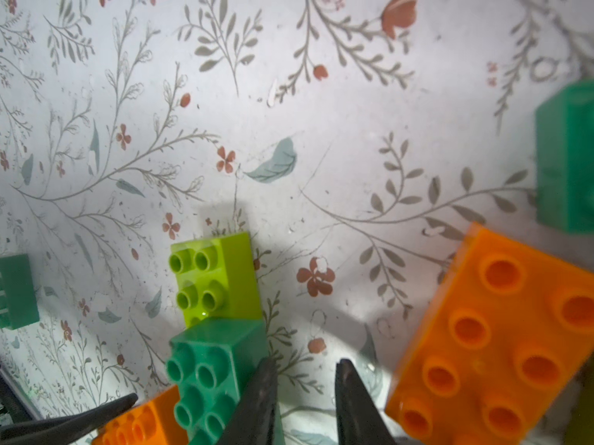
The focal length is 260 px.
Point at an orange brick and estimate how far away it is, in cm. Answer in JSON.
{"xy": [522, 313], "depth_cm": 6.5}
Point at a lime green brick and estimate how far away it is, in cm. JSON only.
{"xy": [212, 265], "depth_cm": 10.6}
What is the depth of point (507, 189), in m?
0.08
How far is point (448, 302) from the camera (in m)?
0.07
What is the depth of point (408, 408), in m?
0.08
